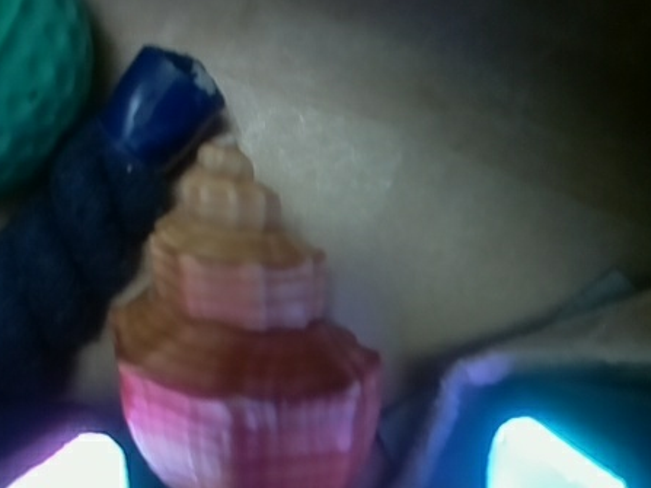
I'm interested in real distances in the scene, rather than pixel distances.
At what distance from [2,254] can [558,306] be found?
8.3 cm

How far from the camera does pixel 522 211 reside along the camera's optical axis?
75 mm

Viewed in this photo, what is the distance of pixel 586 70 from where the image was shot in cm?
7.1

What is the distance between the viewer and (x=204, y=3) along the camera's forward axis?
0.07m

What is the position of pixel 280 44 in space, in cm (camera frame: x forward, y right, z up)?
(7.2, -0.7, 3.0)

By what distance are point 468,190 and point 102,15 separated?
0.06 meters

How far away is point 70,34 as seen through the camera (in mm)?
55

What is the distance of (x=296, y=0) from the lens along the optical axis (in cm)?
7.1

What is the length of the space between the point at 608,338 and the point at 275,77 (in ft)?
0.21

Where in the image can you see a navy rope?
[58, 270]

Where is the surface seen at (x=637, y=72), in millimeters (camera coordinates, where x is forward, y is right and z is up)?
(70, 45, 25)

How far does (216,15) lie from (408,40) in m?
0.03

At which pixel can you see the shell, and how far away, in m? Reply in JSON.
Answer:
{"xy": [245, 385], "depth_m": 0.052}

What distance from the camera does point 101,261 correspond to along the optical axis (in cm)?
6.4

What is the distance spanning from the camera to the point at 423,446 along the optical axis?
73 millimetres

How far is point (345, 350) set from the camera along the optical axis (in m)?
0.06
